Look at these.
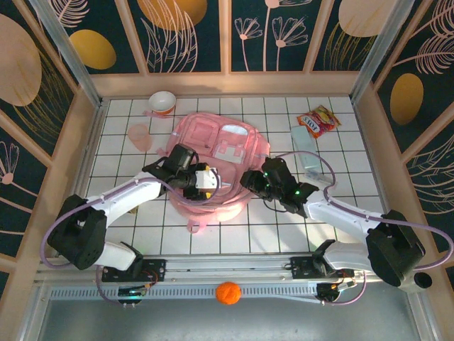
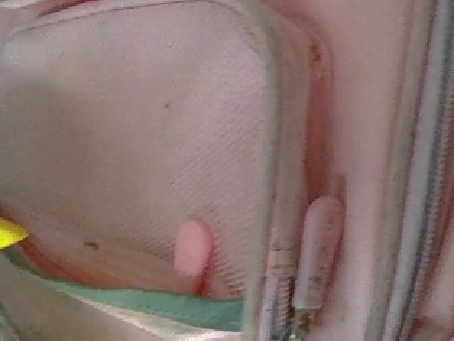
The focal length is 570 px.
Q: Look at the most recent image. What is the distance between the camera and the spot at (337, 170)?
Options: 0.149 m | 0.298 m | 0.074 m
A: 0.149 m
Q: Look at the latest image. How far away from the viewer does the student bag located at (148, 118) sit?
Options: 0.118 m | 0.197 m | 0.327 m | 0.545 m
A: 0.197 m
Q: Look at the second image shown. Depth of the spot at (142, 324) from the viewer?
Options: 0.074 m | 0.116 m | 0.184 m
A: 0.184 m
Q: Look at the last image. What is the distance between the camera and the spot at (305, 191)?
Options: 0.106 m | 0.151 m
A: 0.151 m
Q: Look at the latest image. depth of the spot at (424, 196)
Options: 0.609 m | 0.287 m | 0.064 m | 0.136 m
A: 0.136 m
